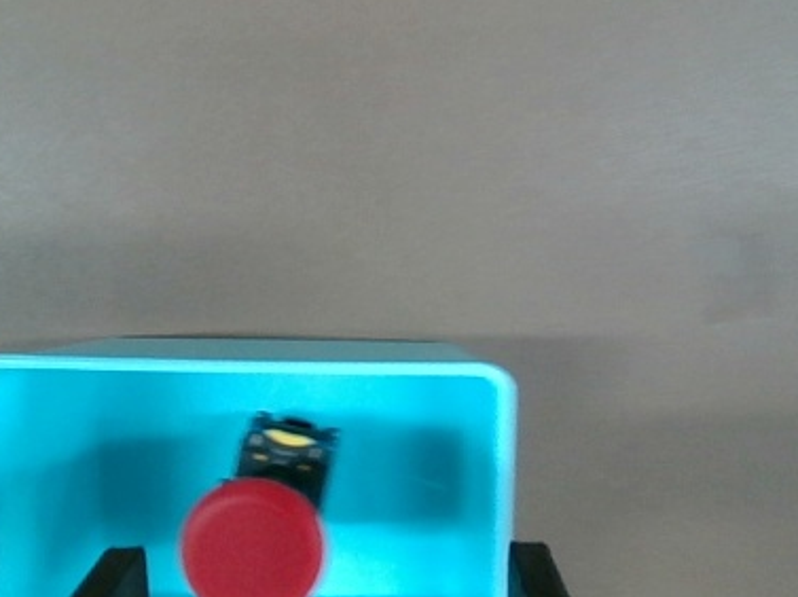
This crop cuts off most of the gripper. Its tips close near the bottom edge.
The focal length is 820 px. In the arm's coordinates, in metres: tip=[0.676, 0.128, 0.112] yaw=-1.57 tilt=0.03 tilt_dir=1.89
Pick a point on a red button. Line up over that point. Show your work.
Red button: pixel (255, 534)
Going straight down, the gripper lands at: (361, 416)
Error right in the picture ≈ -0.024 m
Error up in the picture ≈ -0.009 m
Picture right, in the arm's axes = (cos(yaw), sin(yaw)) = (cos(-1.57), sin(-1.57)) = (0.001, -1.000)
Picture up, in the arm's axes = (-sin(yaw), cos(yaw)) = (1.000, 0.001)
Move = error right · picture right + error up · picture up = -0.024 · (0.001, -1.000) + (-0.009) · (1.000, 0.001) = (-0.009, 0.024) m
Target = tip + move = (0.676, 0.128) + (-0.009, 0.024) = (0.667, 0.152) m
Length of the move = √((-0.009)² + 0.024²) = 0.026 m
Already lined up (within 0.02 m)? 0.026 ≥ 0.02, so no
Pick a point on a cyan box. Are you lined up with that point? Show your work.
Cyan box: pixel (100, 439)
Going straight down, the gripper lands at: (361, 416)
Error right in the picture ≈ -0.091 m
Error up in the picture ≈ -0.007 m
Picture right, in the arm's axes = (cos(yaw), sin(yaw)) = (cos(-1.57), sin(-1.57)) = (0.001, -1.000)
Picture up, in the arm's axes = (-sin(yaw), cos(yaw)) = (1.000, 0.001)
Move = error right · picture right + error up · picture up = -0.091 · (0.001, -1.000) + (-0.007) · (1.000, 0.001) = (-0.007, 0.091) m
Target = tip + move = (0.676, 0.128) + (-0.007, 0.091) = (0.669, 0.219) m
Length of the move = √((-0.007)² + 0.091²) = 0.091 m
Lined up (within 0.02 m)? 0.091 ≥ 0.02, so no
